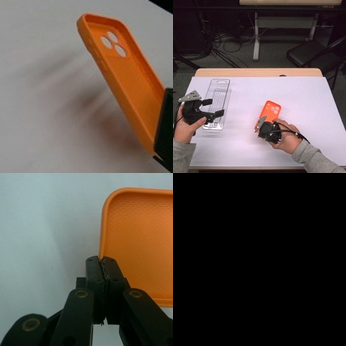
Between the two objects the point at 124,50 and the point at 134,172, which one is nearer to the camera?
the point at 134,172

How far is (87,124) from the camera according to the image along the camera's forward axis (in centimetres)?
32.9

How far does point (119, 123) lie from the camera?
35.0 cm

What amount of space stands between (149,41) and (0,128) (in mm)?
322

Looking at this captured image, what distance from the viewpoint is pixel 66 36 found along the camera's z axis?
43.4 centimetres

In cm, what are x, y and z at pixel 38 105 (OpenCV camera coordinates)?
(-5.3, 2.0, 31.8)

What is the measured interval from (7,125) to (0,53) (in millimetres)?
112

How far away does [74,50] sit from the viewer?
16.37 inches

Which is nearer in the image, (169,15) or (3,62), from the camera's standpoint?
(3,62)

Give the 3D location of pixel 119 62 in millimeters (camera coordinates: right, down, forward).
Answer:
(33, -25, 329)

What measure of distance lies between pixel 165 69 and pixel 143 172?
0.662ft

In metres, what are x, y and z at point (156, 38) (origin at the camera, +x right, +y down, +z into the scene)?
(0.111, -0.079, 0.529)

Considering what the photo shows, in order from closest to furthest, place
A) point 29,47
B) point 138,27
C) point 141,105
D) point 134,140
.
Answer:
point 141,105 → point 134,140 → point 29,47 → point 138,27

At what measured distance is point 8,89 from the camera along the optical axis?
1.037 feet

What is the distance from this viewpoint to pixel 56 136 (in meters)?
0.298

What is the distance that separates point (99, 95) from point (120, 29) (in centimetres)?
8.2

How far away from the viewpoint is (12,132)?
27.8 cm

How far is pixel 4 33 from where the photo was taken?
15.04 inches

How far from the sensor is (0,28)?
0.388 metres

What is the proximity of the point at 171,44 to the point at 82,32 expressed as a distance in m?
0.274

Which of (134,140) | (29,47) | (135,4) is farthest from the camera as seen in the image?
(135,4)
